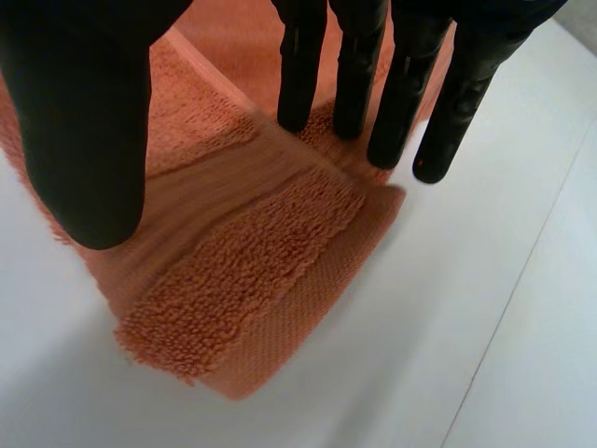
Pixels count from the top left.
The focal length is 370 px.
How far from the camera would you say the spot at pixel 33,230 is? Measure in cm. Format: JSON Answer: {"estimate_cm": 14.0}
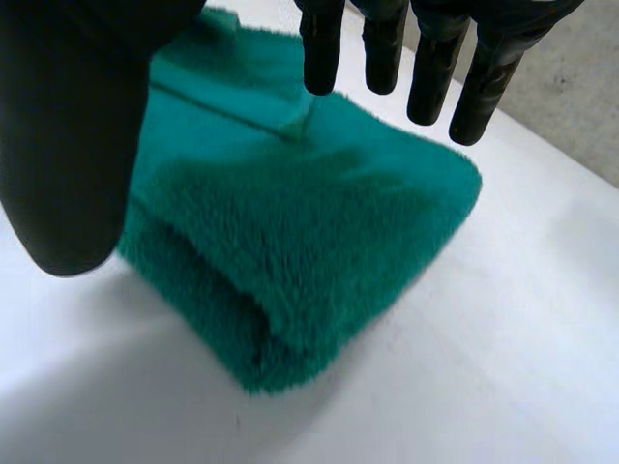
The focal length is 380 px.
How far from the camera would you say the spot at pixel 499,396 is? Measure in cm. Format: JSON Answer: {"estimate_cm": 16.6}
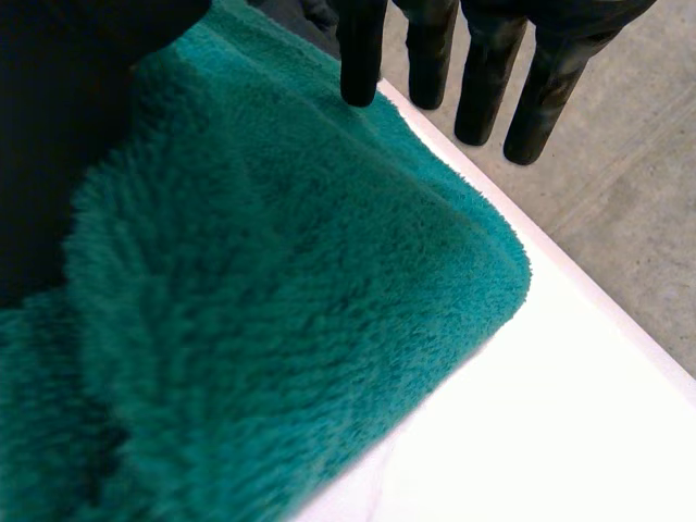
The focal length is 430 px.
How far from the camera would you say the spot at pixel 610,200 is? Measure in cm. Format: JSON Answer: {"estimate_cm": 58.6}
